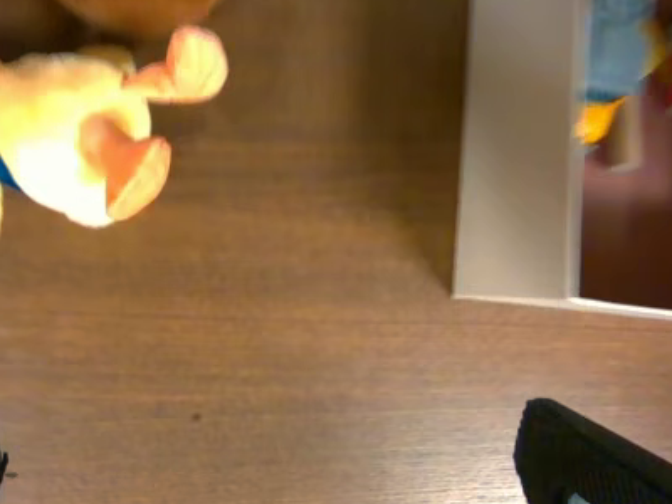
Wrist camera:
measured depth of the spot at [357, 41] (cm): 32
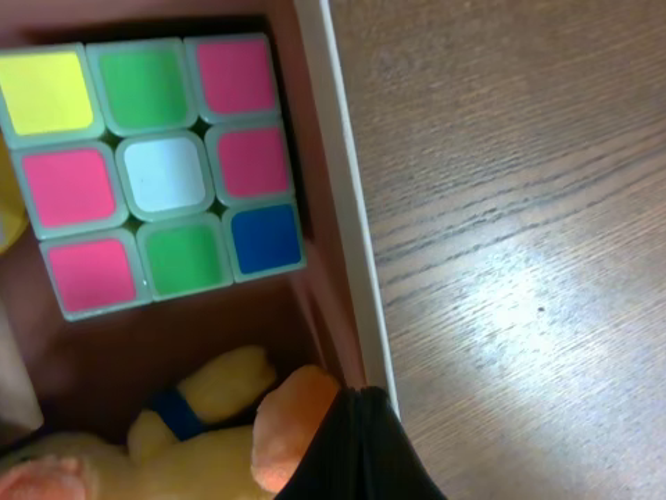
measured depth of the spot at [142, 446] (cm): 15
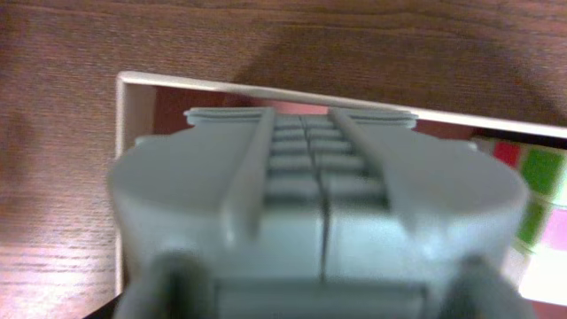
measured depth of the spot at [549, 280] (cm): 10
